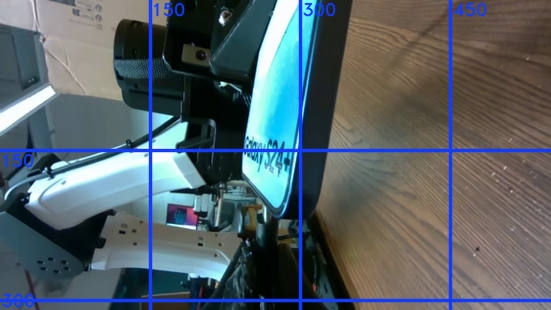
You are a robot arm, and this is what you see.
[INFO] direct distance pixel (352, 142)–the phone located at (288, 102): 0.405 m
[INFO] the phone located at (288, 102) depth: 0.070 m
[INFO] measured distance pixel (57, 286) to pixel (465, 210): 4.507 m
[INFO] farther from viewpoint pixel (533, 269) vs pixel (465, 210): Pixel (465, 210)
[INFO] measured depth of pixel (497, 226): 0.224 m
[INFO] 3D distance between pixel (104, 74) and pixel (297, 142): 0.858 m
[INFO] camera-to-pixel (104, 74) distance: 0.753 m
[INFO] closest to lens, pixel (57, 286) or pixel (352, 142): Pixel (352, 142)
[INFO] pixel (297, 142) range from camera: 0.062 m
